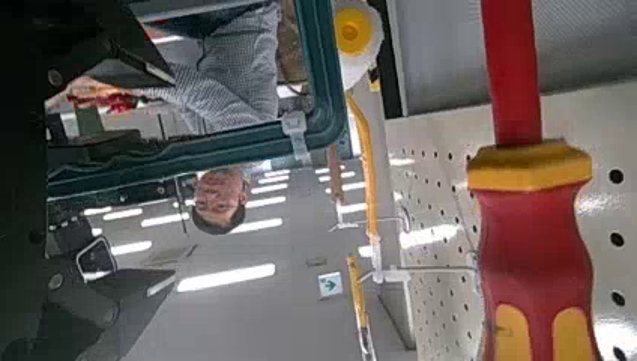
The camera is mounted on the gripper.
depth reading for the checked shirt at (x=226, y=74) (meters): 1.10
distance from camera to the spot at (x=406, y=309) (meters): 2.39
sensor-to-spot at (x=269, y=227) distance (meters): 4.28
